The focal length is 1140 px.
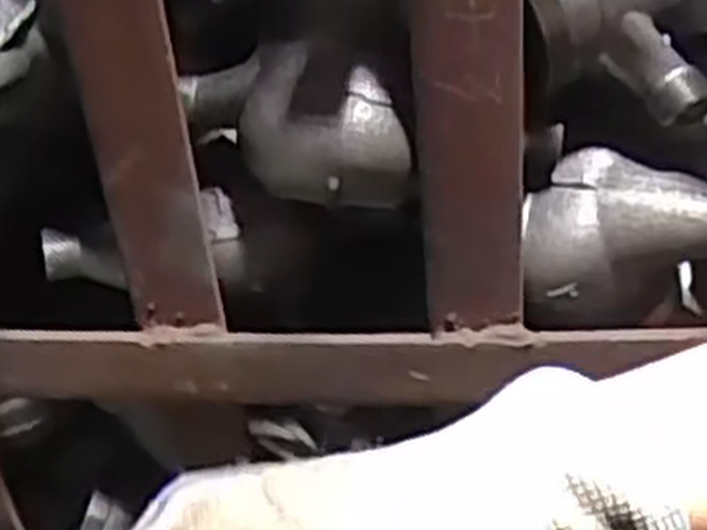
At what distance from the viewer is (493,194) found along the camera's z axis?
455 mm

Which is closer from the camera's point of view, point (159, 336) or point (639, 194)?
point (639, 194)

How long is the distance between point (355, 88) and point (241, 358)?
0.140m

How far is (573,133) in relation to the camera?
1.554 ft

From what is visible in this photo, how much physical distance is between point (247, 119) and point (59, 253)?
4.41 inches

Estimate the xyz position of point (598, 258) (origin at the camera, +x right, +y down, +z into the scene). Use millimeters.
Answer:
(99, -3, 464)

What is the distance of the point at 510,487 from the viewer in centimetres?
26.1

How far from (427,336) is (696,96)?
149 mm

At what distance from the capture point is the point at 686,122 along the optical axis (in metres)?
0.467

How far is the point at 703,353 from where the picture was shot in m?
0.323

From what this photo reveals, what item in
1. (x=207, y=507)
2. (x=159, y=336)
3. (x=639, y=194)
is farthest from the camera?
(x=159, y=336)

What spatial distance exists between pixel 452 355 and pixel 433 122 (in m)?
0.113

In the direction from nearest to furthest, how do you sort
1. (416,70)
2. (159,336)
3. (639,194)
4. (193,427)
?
(416,70) → (639,194) → (159,336) → (193,427)

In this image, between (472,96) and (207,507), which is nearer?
(207,507)

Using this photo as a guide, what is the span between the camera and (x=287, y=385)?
1.693 ft

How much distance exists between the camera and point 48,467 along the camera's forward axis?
70.5 centimetres

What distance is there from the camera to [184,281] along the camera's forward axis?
489 millimetres

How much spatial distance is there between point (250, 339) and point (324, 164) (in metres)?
0.102

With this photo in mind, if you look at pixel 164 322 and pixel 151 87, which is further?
pixel 164 322

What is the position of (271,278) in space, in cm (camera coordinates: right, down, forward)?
(-3.6, 0.6, 50.1)

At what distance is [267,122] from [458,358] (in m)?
0.136

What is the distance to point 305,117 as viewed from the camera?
0.428 m

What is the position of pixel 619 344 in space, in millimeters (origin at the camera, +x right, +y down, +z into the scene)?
(113, 34, 487)
